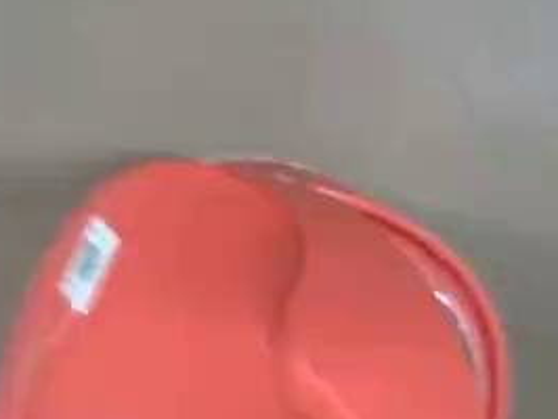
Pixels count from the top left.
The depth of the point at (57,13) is 0.41 m.
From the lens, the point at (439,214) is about 0.46 m away.
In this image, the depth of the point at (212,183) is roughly 0.16 m.
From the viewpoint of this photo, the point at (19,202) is 0.42 m away.
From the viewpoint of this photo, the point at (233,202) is 0.16 m away.
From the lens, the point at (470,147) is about 0.46 m away.
